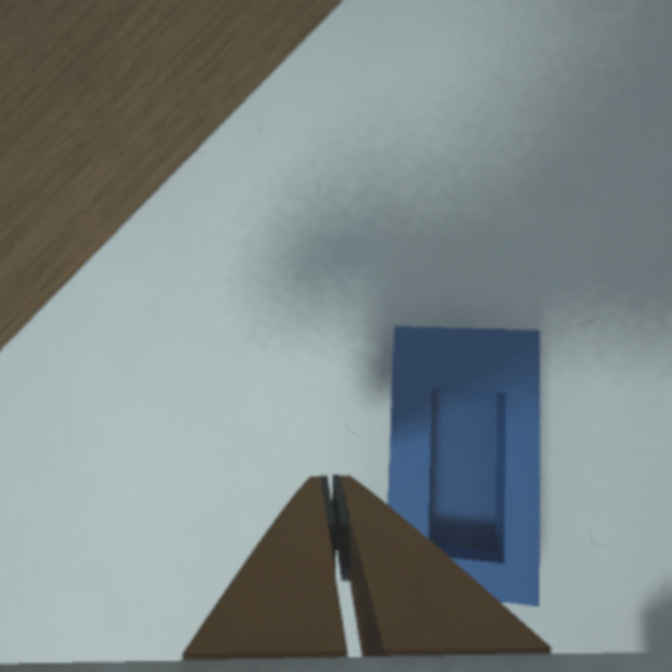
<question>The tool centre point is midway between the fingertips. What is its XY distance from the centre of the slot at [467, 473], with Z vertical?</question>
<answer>Around 40 mm</answer>
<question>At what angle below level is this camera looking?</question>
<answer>Around 82°</answer>
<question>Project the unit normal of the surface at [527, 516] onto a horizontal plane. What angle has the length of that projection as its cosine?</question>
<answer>Around 90°</answer>
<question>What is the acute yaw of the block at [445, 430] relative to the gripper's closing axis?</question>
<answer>Around 86°</answer>
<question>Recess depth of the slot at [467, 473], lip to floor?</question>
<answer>Around 14 mm</answer>
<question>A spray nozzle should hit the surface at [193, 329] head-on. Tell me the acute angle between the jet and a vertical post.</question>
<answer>Around 0°</answer>
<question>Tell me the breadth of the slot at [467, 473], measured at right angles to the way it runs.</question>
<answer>Around 23 mm</answer>
